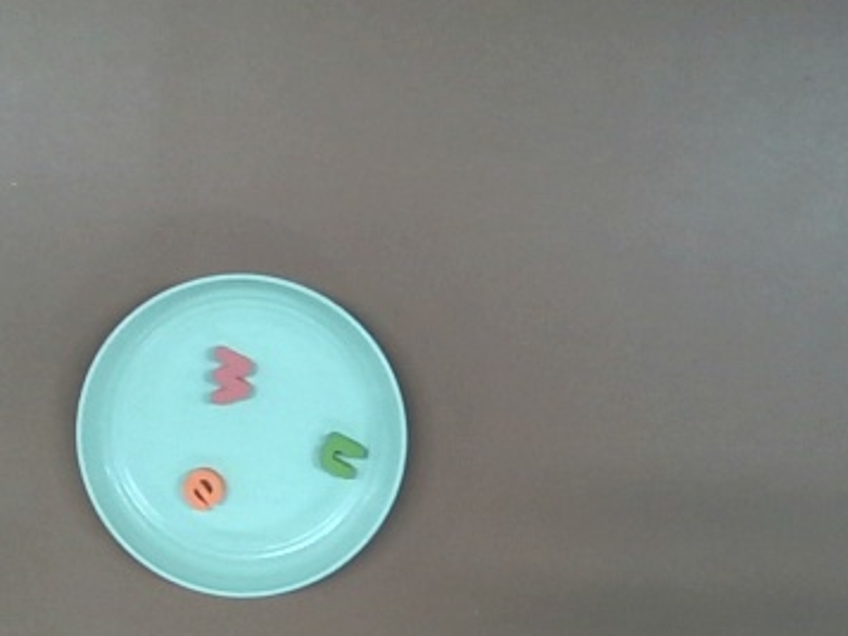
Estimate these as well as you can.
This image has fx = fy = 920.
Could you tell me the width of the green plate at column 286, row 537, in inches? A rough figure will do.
Approximately 8in.

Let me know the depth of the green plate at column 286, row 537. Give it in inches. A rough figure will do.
Looks like 23in.

